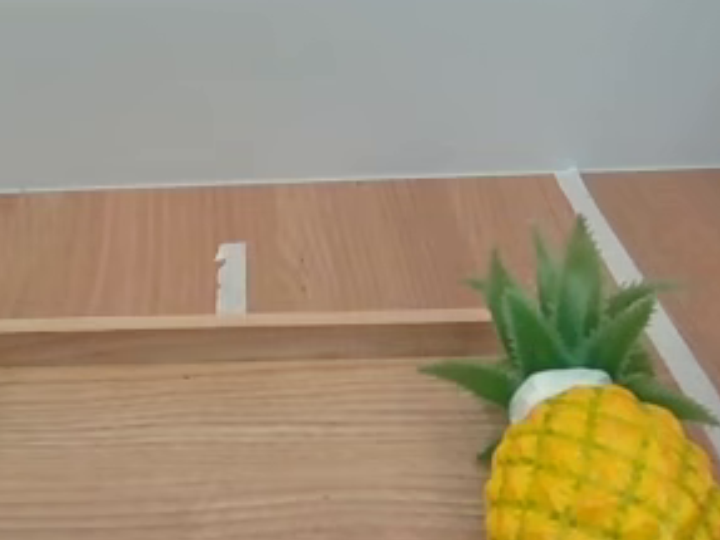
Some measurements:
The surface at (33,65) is 6.4 centimeters above the table.
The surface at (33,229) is 0.0 centimeters above the table.
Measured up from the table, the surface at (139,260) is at 0.0 centimeters.
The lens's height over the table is 21.6 centimeters.
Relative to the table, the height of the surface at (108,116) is 3.8 centimeters.
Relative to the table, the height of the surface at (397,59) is 6.0 centimeters.
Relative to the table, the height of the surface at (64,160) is 1.6 centimeters.
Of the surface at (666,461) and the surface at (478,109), the surface at (666,461) is higher.
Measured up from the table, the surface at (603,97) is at 3.8 centimeters.
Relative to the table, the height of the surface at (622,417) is 6.6 centimeters.
